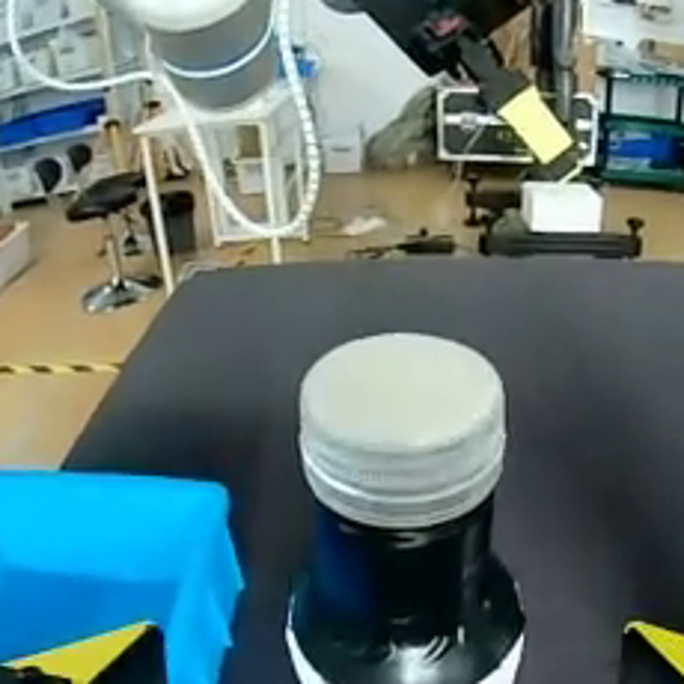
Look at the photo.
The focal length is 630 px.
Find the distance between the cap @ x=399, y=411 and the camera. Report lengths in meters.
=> It's about 0.111 meters away.
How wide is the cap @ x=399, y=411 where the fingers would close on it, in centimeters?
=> Something like 3.6 centimeters.
